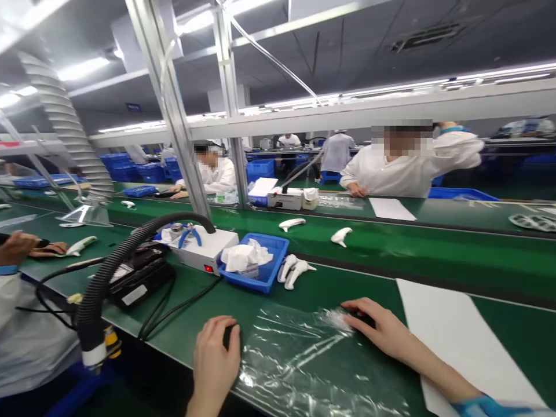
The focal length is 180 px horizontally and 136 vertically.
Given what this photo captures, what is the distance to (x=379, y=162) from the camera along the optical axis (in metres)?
1.08

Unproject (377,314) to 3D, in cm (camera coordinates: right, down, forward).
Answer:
(16.7, 24.7, 37.0)

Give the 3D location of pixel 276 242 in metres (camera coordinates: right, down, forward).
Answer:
(-0.012, 0.142, 0.586)

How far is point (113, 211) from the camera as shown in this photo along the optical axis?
941mm

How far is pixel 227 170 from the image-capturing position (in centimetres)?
129.0

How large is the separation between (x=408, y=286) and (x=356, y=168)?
3.034 feet

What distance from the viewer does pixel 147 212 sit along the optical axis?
3.279 feet

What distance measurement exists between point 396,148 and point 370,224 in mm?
555

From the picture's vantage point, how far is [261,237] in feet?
1.94

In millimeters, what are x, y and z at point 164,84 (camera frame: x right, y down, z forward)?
(-242, -355, 335)

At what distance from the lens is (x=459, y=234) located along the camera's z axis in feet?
3.11

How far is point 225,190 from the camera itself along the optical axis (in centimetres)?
104.5

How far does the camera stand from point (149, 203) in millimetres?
1025

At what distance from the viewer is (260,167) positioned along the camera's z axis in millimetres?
3350
